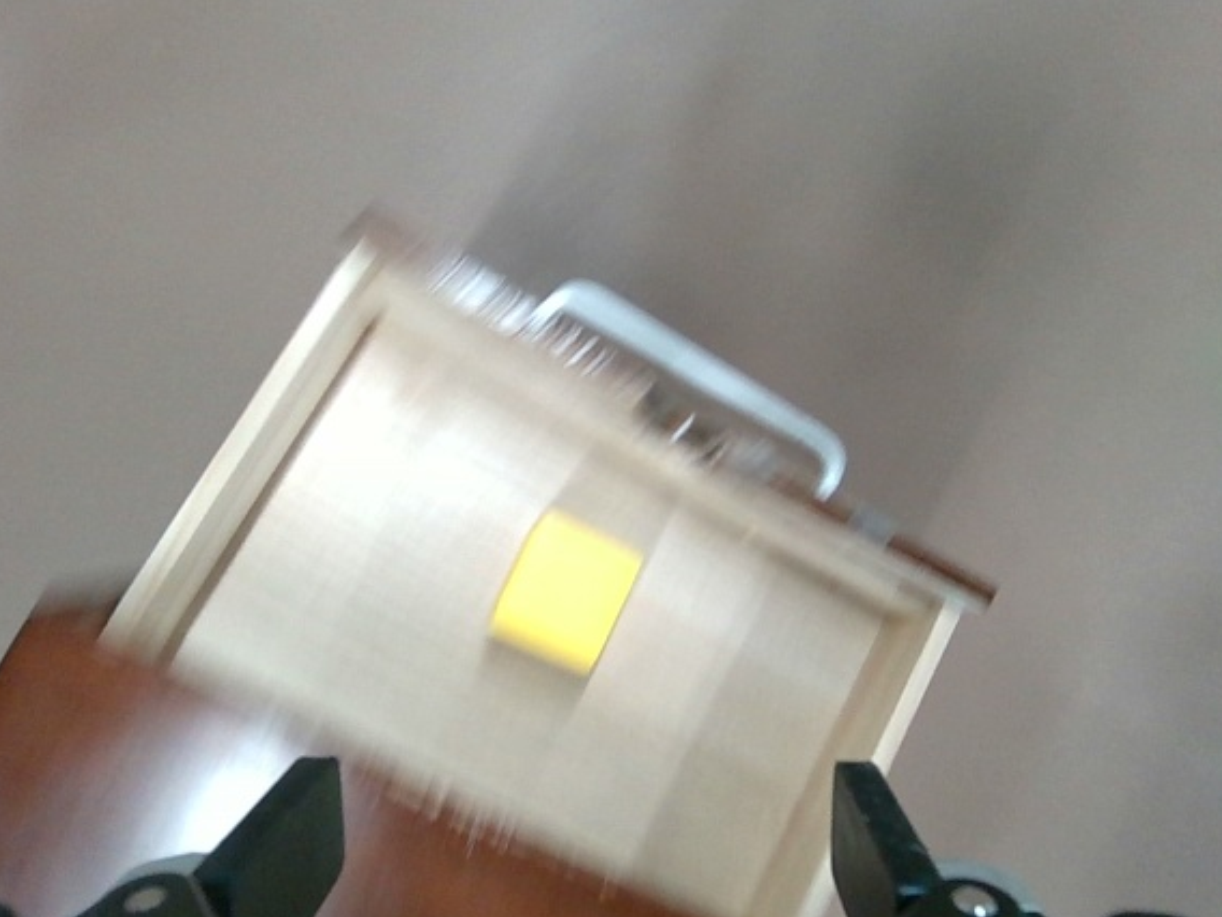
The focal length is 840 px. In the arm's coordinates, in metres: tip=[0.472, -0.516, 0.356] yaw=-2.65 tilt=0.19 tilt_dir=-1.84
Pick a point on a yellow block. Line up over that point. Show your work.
Yellow block: at (562, 597)
Going straight down, the gripper lands at: (556, 656)
Gap right in the picture ~ 0.003 m
Gap up in the picture ~ 0.025 m
Picture right, in the arm's axes = (cos(yaw), sin(yaw)) = (cos(-2.65), sin(-2.65)) = (-0.882, -0.472)
Picture up, in the arm's axes = (-sin(yaw), cos(yaw)) = (0.472, -0.882)
Move = gap right * picture right + gap up * picture up = 0.003 * (-0.882, -0.472) + 0.025 * (0.472, -0.882) = (0.009, -0.023) m
Target = tip + move = (0.472, -0.516) + (0.009, -0.023) = (0.481, -0.539) m
Distance to move = sqrt(0.009**2 + (-0.023)**2) = 0.025 m
Lined up to begin with (within 0.02 m)? 0.025 >= 0.02, so no
